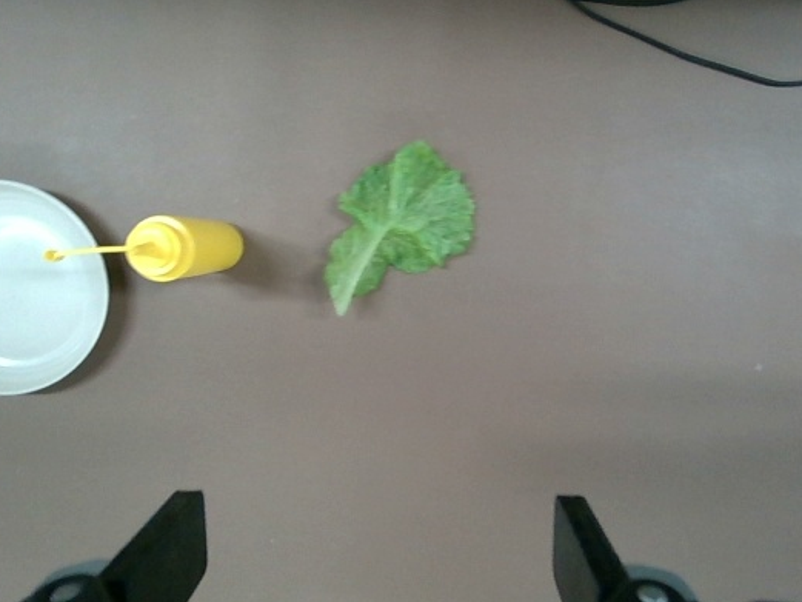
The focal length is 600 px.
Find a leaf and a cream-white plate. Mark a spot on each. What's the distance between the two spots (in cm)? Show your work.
Leaf: at (411, 205), depth: about 55.2 cm
Cream-white plate: at (14, 319), depth: about 56.4 cm
Gap across the image: about 39.4 cm
Depth gap = 56.4 - 55.2 = 1.2 cm
Straight-line distance = sqrt(gap across the image^2 + depth gap^2) = sqrt(39.4^2 + 1.2^2) = 39.4 cm
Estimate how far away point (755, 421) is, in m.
0.591
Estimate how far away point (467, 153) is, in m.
0.567
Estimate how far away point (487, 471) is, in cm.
59.0
